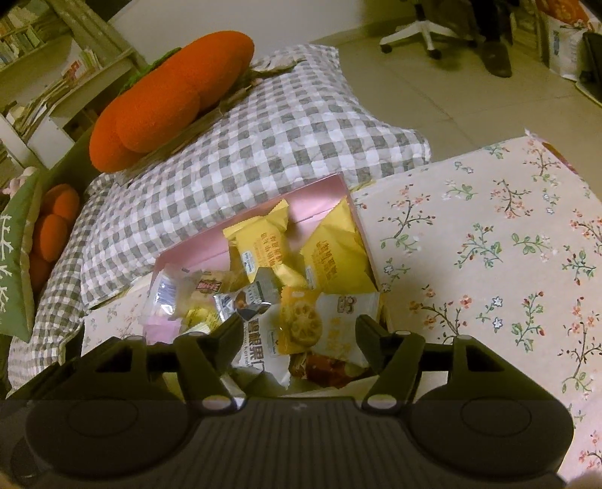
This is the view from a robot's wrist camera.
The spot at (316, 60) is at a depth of 0.47m.
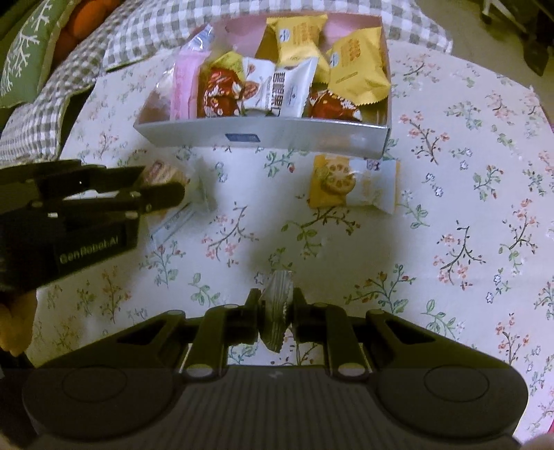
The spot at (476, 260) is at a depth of 0.17m.
